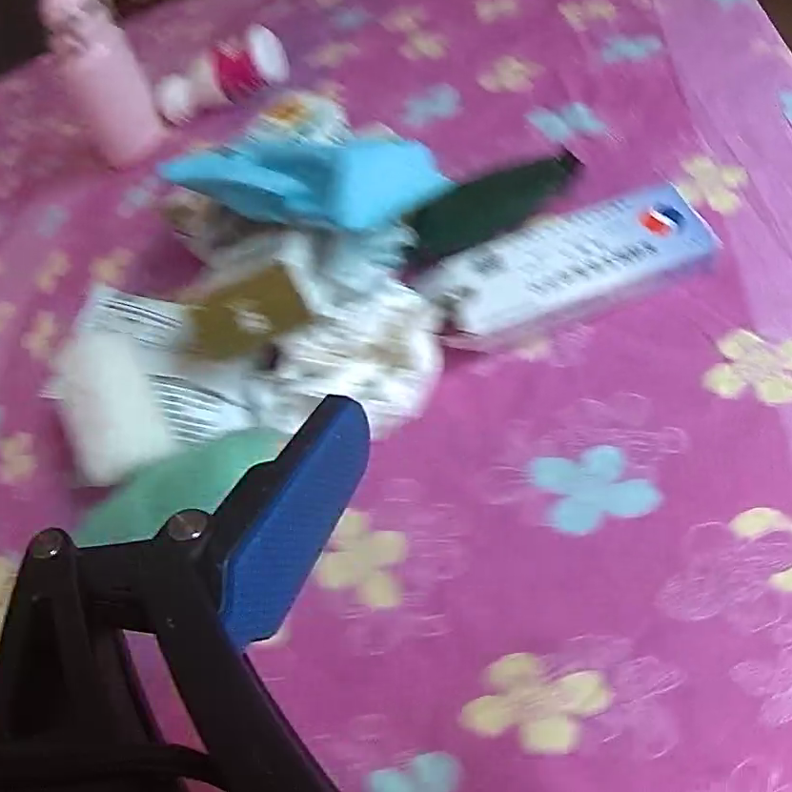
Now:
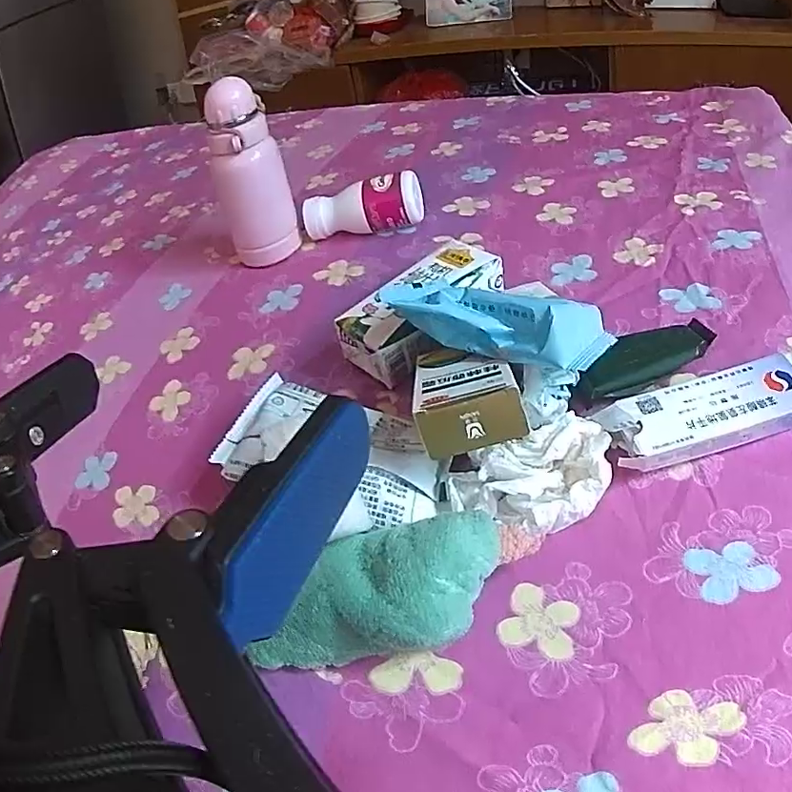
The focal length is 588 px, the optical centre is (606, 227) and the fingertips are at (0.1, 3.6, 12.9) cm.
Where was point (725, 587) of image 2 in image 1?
[584, 511]
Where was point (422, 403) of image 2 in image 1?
[202, 298]
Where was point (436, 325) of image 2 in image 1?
[234, 196]
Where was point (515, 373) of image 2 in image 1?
[313, 241]
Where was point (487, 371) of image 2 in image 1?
[270, 246]
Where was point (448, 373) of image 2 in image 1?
[237, 253]
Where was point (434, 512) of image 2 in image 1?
[241, 425]
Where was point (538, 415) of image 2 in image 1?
[344, 290]
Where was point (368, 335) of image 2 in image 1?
[192, 220]
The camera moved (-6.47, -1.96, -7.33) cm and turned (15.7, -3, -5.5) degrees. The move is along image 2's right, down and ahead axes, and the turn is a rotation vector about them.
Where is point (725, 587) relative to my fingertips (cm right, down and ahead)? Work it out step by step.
Same point in image 1: (584, 511)
Lens distortion: too large to triangulate
Depth by eye ≈ 22.8 cm
Right of the camera ≈ 5.4 cm
Down from the camera ≈ 16.5 cm
From the fingertips = (right, down, depth) − fingertips = (5.4, 16.5, 22.8) − (0.1, 3.6, 12.9) = (5.3, 12.9, 9.9) cm
Between the fingers? no
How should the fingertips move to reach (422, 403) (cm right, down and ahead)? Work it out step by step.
Same point in image 1: (202, 298)
Lens distortion: too large to triangulate
Depth by eye ≈ 25.1 cm
Right of the camera ≈ -8.4 cm
Down from the camera ≈ 8.1 cm
From the fingertips = (right, down, depth) − fingertips = (-8.4, 8.1, 25.1) − (0.1, 3.6, 12.9) = (-8.5, 4.5, 12.2) cm
Between the fingers? no
